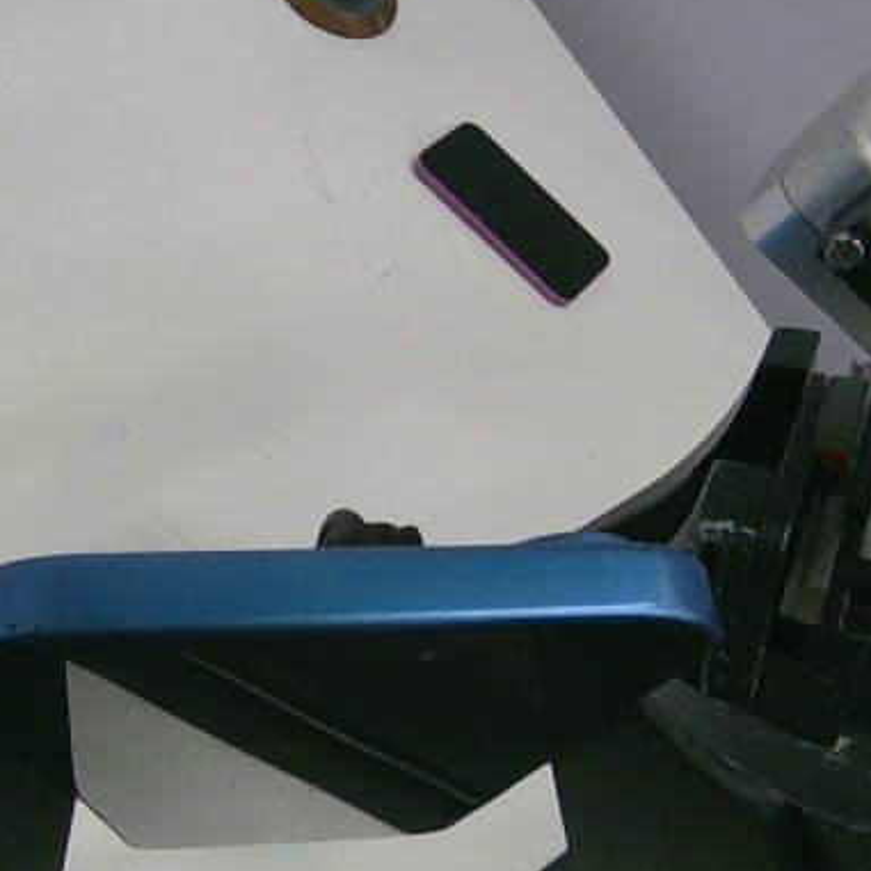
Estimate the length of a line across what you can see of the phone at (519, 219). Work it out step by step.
Physical size: about 14.3 cm
Edge pixels: (439, 142), (587, 285)
Size in the image = sqrt((587 - 439)^2 + (285 - 142)^2) = 206 px
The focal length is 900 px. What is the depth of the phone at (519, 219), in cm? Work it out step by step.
Depth = focal length * physical size / size in the image = 900 * 14.3 / 206 = 62.5 cm
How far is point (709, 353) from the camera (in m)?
0.638
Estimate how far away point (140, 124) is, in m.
0.555
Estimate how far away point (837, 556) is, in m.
0.175
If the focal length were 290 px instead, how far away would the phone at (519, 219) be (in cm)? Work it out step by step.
Depth = focal length * physical size / size in the image = 290 * 14.3 / 206 = 20.1 cm
